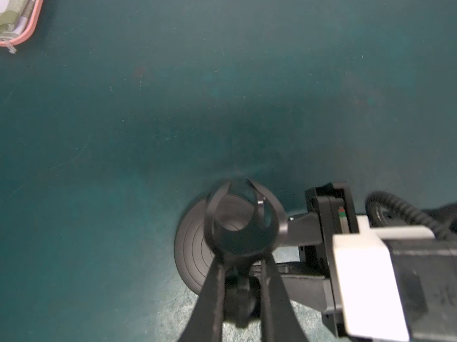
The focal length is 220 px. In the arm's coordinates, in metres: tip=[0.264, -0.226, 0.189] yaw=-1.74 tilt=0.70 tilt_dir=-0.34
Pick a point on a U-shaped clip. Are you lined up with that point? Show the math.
U-shaped clip: pixel (211, 220)
Spot straight below the gripper: (239, 273)
Gap right in the picture ~ -0.013 m
Gap up in the picture ~ 0.022 m
Picture right, in the arm's axes = (cos(yaw), sin(yaw)) = (cos(-1.74), sin(-1.74)) = (-0.168, -0.986)
Picture up, in the arm's axes = (-sin(yaw), cos(yaw)) = (0.986, -0.168)
Move = gap right * picture right + gap up * picture up = -0.013 * (-0.168, -0.986) + 0.022 * (0.986, -0.168) = (0.024, 0.009) m
Goal = tip + move = (0.264, -0.226) + (0.024, 0.009) = (0.288, -0.217) m
Distance to move = sqrt(0.024**2 + 0.009**2) = 0.026 m
Lined up (within 0.02 m)? 0.026 >= 0.02, so no
